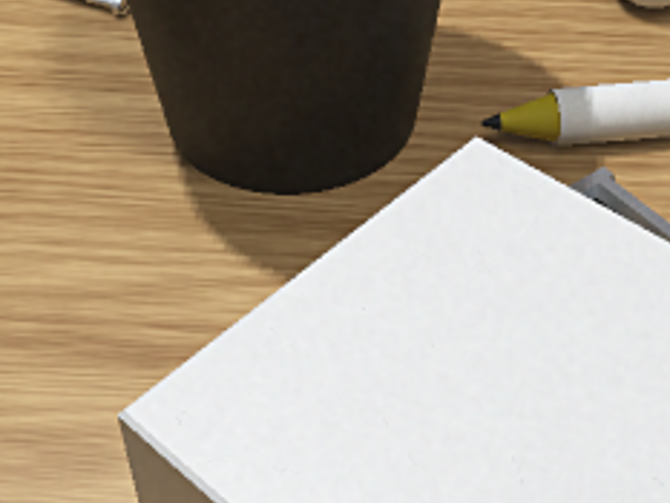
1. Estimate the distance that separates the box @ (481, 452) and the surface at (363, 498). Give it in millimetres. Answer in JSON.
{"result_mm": 16}
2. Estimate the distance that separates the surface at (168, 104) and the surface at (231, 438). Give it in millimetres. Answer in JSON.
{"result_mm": 139}
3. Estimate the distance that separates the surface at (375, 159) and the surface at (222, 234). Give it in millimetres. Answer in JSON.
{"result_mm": 41}
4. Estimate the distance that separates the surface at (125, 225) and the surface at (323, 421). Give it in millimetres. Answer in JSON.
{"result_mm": 132}
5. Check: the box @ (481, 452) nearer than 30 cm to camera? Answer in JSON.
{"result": true}
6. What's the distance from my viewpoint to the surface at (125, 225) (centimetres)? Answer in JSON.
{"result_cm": 26.5}
